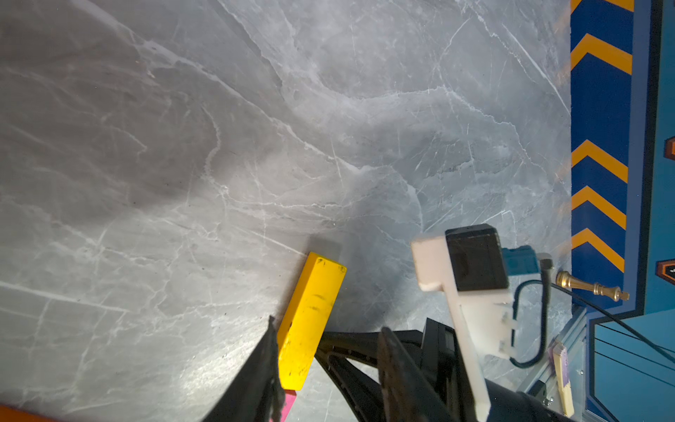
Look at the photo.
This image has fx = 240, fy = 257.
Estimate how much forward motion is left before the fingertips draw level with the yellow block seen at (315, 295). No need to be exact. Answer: 7cm.
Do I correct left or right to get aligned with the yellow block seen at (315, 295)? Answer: Left.
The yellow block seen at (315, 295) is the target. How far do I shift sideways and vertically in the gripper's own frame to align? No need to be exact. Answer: 1cm left / 4cm down.
